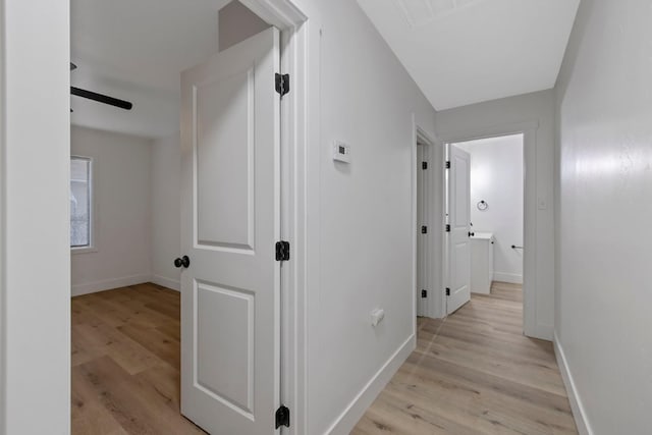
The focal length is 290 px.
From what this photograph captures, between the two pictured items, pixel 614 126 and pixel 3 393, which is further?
pixel 614 126

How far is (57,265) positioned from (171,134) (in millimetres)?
4524

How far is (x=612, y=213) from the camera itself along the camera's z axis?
1114mm

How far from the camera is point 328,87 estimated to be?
1410 millimetres

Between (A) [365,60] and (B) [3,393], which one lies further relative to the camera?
(A) [365,60]

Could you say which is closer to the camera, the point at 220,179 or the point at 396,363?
the point at 220,179

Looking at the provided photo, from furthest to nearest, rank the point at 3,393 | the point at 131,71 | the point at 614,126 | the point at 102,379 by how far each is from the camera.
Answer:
the point at 131,71 → the point at 102,379 → the point at 614,126 → the point at 3,393

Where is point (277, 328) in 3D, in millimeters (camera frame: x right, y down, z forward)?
(-212, 487, 1266)

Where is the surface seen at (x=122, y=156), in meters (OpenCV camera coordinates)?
(-3.18, -0.96, 4.51)

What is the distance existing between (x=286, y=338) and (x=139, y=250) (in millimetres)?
4568

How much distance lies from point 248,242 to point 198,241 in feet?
1.31

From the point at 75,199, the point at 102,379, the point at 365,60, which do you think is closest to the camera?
the point at 365,60

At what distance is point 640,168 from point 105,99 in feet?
11.5

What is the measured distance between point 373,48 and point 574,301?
201 centimetres

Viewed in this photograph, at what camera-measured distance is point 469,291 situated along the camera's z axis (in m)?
3.84

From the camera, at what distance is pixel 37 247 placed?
55 cm

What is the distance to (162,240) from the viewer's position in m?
4.67

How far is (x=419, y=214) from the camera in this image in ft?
10.9

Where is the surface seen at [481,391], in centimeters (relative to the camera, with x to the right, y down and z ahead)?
(104, 116, 192)

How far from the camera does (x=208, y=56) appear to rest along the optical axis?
2.43 metres

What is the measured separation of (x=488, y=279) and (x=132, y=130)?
18.6 feet

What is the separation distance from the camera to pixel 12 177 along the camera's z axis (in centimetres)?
52

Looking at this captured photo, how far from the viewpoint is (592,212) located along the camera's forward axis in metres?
1.40
